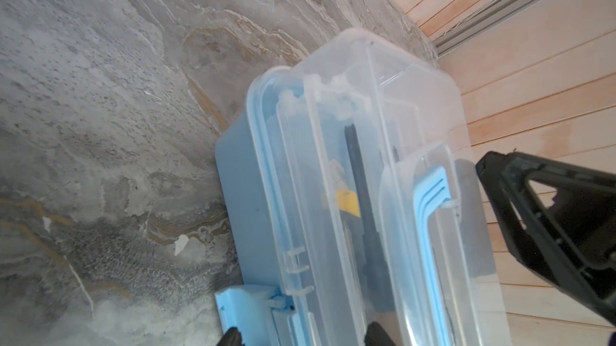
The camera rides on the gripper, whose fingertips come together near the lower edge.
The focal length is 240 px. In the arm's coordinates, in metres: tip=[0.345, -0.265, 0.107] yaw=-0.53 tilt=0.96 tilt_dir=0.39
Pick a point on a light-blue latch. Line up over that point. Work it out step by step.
Light-blue latch: pixel (246, 314)
Spot straight below the gripper: (216, 311)
Offset right in the image ≈ 0.009 m
Offset up in the image ≈ 0.000 m
Image right, in the arm's axes = (cos(yaw), sin(yaw)) = (cos(-0.53), sin(-0.53)) = (0.863, -0.506)
Image up, in the arm's axes = (-sin(yaw), cos(yaw)) = (0.506, 0.863)
Move = offset right * image right + offset up * image up = 0.009 * (0.863, -0.506) + 0.000 * (0.506, 0.863) = (0.008, -0.005) m
New position = tip + move = (0.345, -0.265) + (0.008, -0.005) = (0.353, -0.270) m
Length of the move = sqrt(0.008^2 + (-0.005)^2) = 0.009 m
Lined up already (within 0.02 m)? 0.009 < 0.02, so yes
